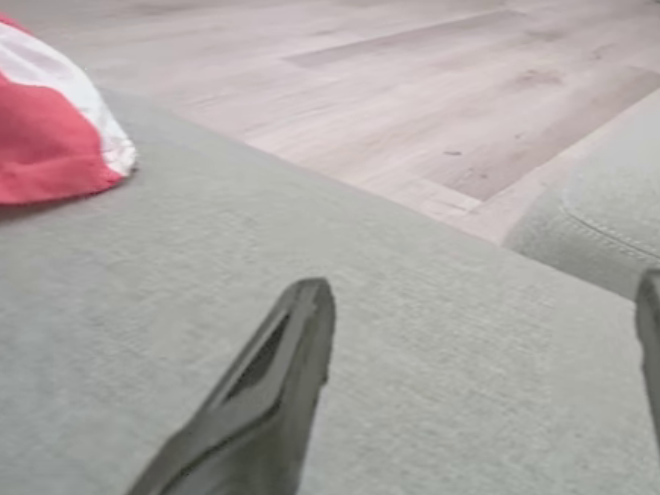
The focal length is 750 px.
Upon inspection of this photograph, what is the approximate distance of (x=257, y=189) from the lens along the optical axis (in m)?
0.39

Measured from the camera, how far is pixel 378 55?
1.98m

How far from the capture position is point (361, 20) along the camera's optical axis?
2280mm

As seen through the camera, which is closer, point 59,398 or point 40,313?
point 59,398

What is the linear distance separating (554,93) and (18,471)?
181.8cm

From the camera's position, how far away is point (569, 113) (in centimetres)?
173.1

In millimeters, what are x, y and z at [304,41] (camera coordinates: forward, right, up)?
(2006, -62, 538)

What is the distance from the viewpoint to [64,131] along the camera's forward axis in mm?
353

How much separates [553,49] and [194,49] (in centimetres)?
108.3

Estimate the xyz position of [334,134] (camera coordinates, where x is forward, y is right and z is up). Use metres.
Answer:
(1.479, 0.012, 0.219)

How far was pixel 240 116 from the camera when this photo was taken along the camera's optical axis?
60.01 inches

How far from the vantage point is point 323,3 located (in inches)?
94.37

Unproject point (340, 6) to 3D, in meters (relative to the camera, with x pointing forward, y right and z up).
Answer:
(2.385, 0.037, 0.756)

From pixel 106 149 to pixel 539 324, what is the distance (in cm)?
21.8

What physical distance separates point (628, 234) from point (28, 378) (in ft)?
1.21

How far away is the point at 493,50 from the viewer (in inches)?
84.00

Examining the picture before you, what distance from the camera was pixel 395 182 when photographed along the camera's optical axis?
130.4 centimetres

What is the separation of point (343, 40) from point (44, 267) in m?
1.87

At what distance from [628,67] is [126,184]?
6.905 feet
